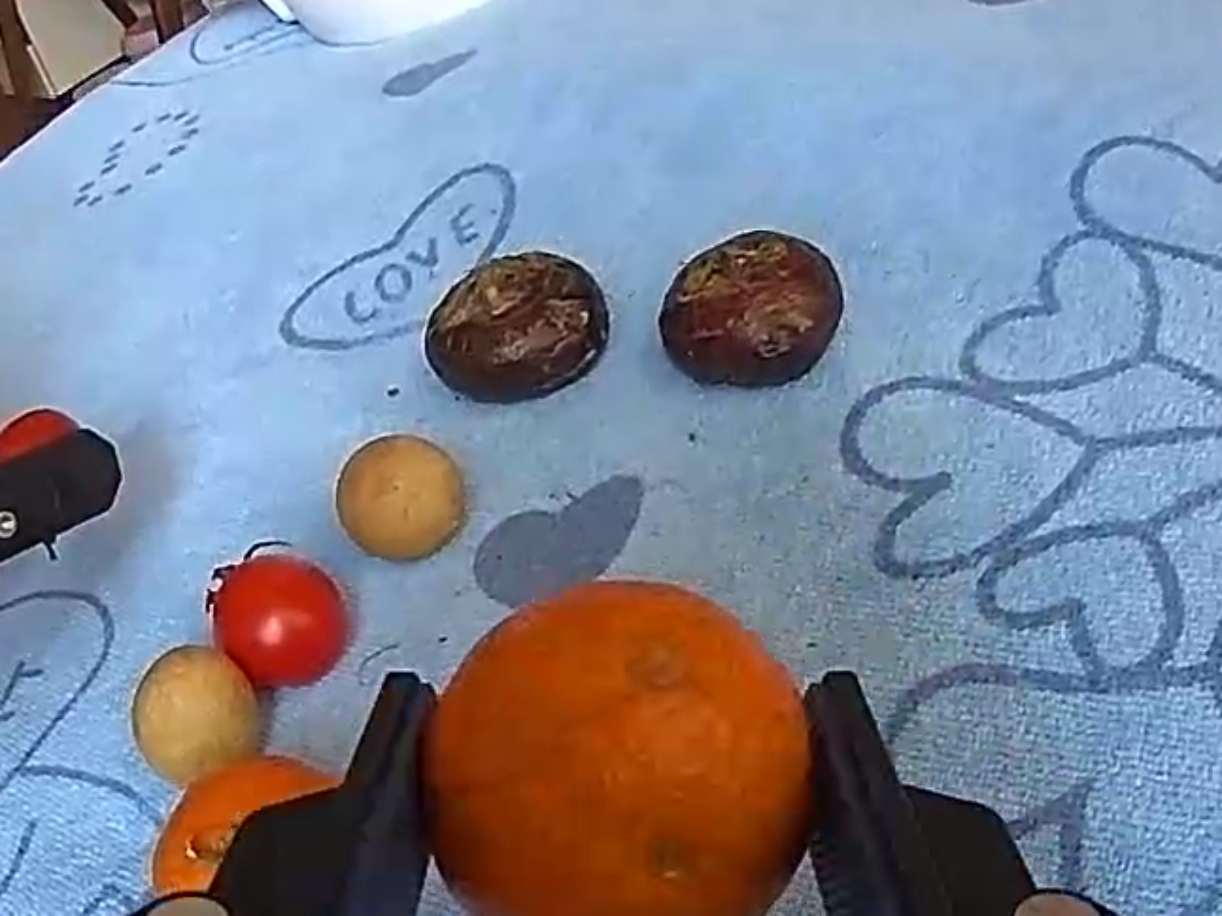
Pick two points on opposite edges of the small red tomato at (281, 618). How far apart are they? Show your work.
True span ~ 2.9 cm
Edge pixels: (229, 566), (331, 668)
Apparent span = sqrt((331 - 229)**2 + (668 - 566)**2) = 144 px
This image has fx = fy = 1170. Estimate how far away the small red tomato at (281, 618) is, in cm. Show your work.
Distance = focal length * true span / apparent span = 1170 * 2.9 / 144 = 23.6 cm
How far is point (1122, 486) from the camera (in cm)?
20.1
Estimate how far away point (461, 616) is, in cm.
22.7
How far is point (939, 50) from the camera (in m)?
0.335
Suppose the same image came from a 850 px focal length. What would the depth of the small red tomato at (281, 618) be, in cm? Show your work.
Distance = focal length * true span / apparent span = 850 * 2.9 / 144 = 17.1 cm
